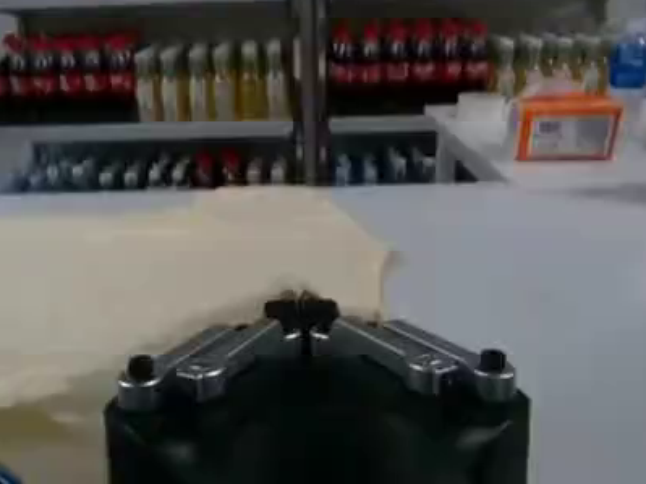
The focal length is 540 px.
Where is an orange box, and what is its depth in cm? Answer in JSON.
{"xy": [565, 120], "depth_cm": 82.0}
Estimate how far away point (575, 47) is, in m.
1.418
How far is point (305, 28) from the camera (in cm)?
132.4
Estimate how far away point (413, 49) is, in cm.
143.7
